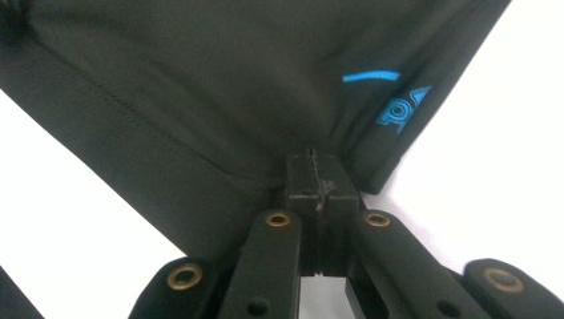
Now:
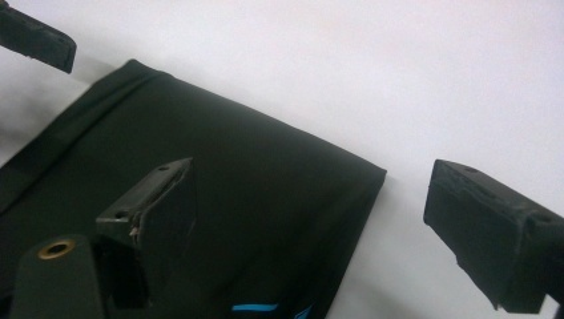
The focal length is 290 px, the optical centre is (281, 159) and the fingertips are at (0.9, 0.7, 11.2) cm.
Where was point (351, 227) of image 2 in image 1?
[492, 2]
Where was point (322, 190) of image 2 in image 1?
out of view
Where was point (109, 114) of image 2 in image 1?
out of view
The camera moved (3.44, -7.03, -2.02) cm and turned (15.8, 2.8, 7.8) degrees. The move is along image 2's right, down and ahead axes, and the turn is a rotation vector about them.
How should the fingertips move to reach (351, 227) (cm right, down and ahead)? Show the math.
In image 1: (492, 2)
Lens distortion: small
Without the rotation = (492, 2) rotated by (-15.8, -2.8, -7.8) degrees = (435, 75)
Disparity in y = 75 - 227 = -152 px
Pixels from centre = 75 - 159 = -84 px
Depth = (focal length × move down - pixels from centre × move ahead) / disparity = (290 × (-7.03) - (-84) × (-2.02)) / (-152) = (-2038.7 - 169.68) / (-152) = -2208.38 / (-152) = 14.5 cm
Right of the camera = (x - centre x) × depth / focal length = (351 - 281) × 14.5 / 290 = 3.5 cm
Down from the camera = (y - centre y) × depth / focal length = (227 - 159) × 14.5 / 290 = 3.4 cm
Offset = (right, down, depth) - fingertips = (3.5, 3.4, 14.5) - (0.9, 0.7, 11.2) = (2.6, 2.7, 3.3) cm
Between the fingers? no
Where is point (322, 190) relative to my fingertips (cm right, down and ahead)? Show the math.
In image 1: out of view, so can't triangulate
Depth by eye ≈ 16.2 cm
Right of the camera = (x - centre x) × depth / focal length = (322 - 281) × 16.2 / 290 = 2.3 cm
Down from the camera = (y - centre y) × depth / focal length = (190 - 159) × 16.2 / 290 = 1.7 cm
Offset = (right, down, depth) - fingertips = (2.3, 1.7, 16.2) - (0.9, 0.7, 11.2) = (1.4, 1.0, 5.0) cm
Between the fingers? no
